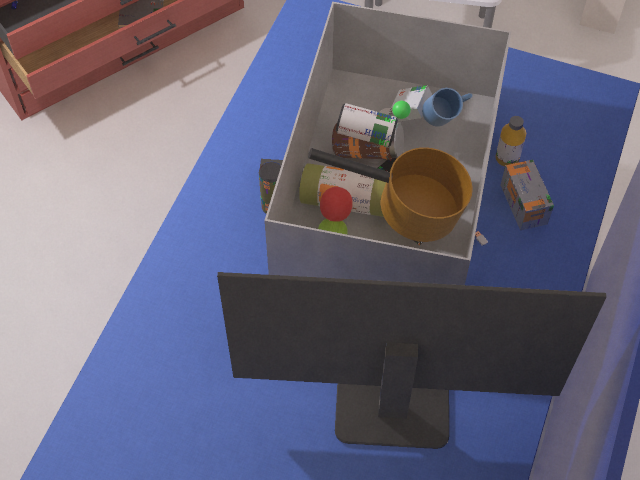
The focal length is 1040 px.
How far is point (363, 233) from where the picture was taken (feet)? 7.4 feet.
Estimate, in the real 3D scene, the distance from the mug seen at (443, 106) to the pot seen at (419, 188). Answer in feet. 0.8 feet.
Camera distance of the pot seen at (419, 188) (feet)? 7.2 feet.
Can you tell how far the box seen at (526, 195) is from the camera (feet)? 7.3 feet.
